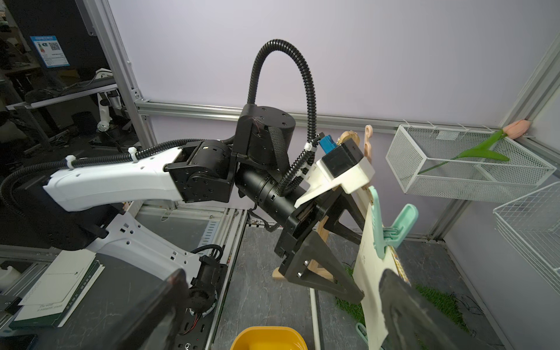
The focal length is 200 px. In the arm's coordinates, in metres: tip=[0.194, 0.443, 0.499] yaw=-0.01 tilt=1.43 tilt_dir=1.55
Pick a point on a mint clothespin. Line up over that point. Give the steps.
Mint clothespin: pixel (388, 236)
Spot straight below the gripper: below the image
Error right in the image ~ 0.093 m
Error up in the image ~ 0.061 m
Image right, in the arm's axes = (cos(yaw), sin(yaw)) = (cos(-0.01), sin(-0.01)) = (1.000, -0.010)
Image up, in the arm's axes = (-sin(yaw), cos(yaw)) = (0.010, 1.000)
Move = error right * image right + error up * image up = 0.093 * (1.000, -0.010) + 0.061 * (0.010, 1.000) = (0.094, 0.060) m
Goal = tip + move = (0.194, 0.443) + (0.094, 0.060) = (0.288, 0.503) m
Distance to move = sqrt(0.094**2 + 0.060**2) = 0.112 m
Lined up before the move (within 0.02 m)? 0.112 >= 0.02, so no
